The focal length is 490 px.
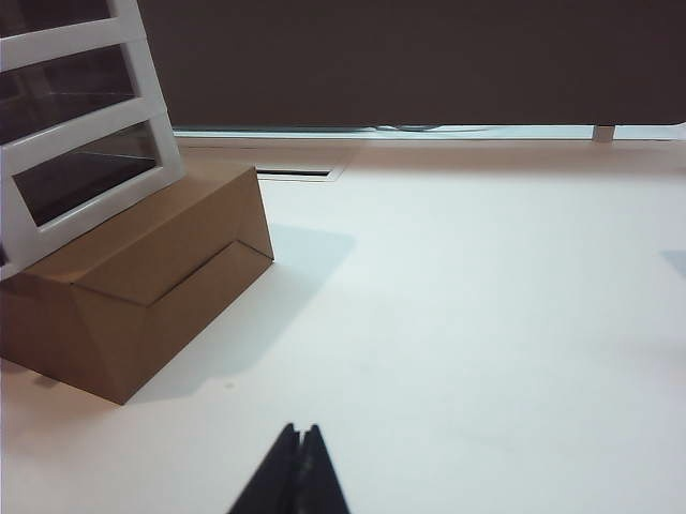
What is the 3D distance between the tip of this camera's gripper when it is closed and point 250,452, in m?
0.191

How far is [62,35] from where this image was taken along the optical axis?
0.284m

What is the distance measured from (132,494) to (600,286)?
0.334 meters

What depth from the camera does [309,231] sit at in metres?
0.479

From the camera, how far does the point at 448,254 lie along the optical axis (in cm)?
42.0

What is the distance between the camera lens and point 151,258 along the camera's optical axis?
300 millimetres

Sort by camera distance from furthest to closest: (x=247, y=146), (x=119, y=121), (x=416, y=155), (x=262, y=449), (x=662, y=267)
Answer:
(x=247, y=146) → (x=416, y=155) → (x=662, y=267) → (x=119, y=121) → (x=262, y=449)

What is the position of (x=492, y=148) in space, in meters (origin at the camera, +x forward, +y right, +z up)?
(0.627, 0.184, 0.138)

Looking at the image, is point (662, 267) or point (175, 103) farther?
point (175, 103)

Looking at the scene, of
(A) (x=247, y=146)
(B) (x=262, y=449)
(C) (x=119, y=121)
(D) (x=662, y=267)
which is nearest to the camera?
(B) (x=262, y=449)

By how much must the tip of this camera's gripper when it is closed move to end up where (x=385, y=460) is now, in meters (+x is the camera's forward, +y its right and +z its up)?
(0.159, 0.028, -0.070)

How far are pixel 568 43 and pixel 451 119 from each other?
157 millimetres

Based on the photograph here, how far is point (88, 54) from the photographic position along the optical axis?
314 mm

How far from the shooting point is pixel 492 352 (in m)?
0.315

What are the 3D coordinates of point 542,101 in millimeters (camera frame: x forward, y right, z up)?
(603, 238, 190)

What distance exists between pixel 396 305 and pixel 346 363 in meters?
0.069

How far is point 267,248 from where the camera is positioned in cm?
42.3

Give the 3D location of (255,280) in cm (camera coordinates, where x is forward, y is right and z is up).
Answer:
(41.1, -7.9, -2.1)

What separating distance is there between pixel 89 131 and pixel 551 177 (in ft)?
1.461

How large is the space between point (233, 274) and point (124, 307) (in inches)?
3.82

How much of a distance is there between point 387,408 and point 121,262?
0.177 metres

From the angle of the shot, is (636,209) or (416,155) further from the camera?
(416,155)

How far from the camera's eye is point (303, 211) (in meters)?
0.518

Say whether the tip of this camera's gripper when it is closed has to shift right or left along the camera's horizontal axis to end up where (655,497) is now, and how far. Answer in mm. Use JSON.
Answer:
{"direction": "right", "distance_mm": 151}

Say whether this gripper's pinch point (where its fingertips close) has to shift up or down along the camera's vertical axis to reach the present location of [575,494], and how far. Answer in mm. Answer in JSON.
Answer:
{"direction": "down", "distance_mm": 76}

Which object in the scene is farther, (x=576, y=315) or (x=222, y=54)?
(x=222, y=54)

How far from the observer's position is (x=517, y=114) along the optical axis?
2.031 ft
